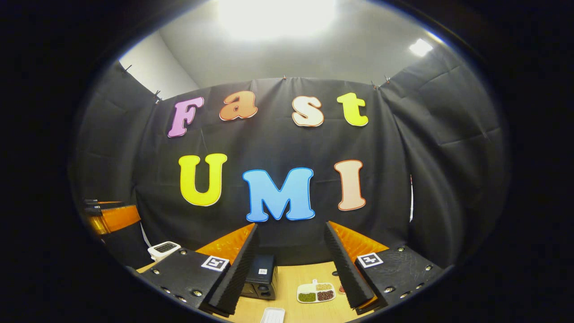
Question: Estimate how far from the lens the surface at (333, 111) is.
A. 1.213 m
B. 0.795 m
Answer: B. 0.795 m

Question: How far away from the viewer does the surface at (187, 141) sit?
A. 2.618 m
B. 1.327 m
C. 0.673 m
Answer: C. 0.673 m

Question: Tell me the distance from the viewpoint to the surface at (267, 194).
A. 0.419 m
B. 0.683 m
Answer: B. 0.683 m

Question: Tell me the distance from the camera to the surface at (193, 198).
A. 0.624 m
B. 0.886 m
C. 1.787 m
D. 1.258 m
Answer: A. 0.624 m

Question: What's the distance between the surface at (267, 194) and the surface at (187, 141)?
A. 0.217 m
B. 0.351 m
C. 0.570 m
Answer: C. 0.570 m

Question: distance from camera to the surface at (254, 157)?
A. 0.711 m
B. 1.337 m
Answer: A. 0.711 m

